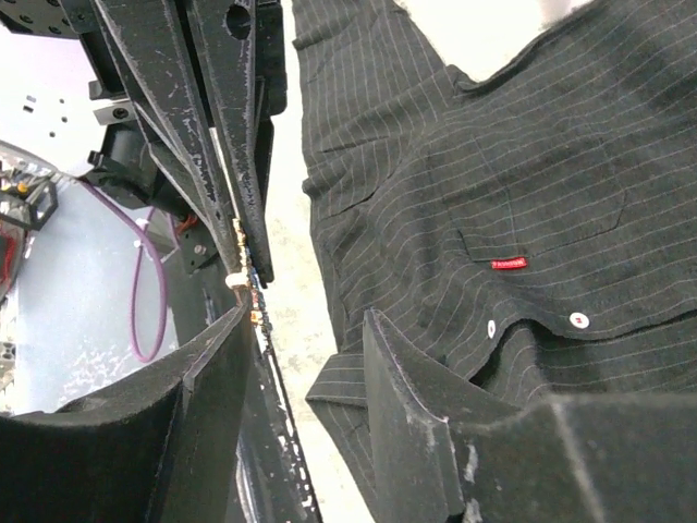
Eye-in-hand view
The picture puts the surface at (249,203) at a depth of 15.1 cm.
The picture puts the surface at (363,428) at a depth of 37.3 cm.
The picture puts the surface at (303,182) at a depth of 47.0 cm.
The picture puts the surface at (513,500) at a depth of 3.7 cm.
